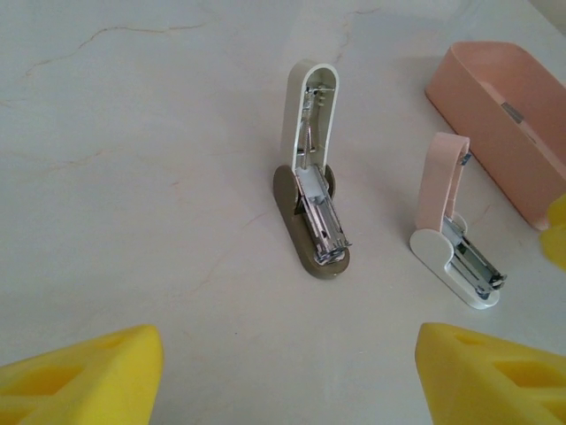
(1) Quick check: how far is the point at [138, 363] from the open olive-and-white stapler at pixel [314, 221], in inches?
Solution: 4.7 in
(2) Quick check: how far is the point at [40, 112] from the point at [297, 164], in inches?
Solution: 5.5 in
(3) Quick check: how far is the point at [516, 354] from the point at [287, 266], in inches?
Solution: 4.8 in
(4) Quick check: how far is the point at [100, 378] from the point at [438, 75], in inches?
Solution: 13.1 in
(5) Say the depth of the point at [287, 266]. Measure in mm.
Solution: 185 mm
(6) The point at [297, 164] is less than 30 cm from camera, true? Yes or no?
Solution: yes
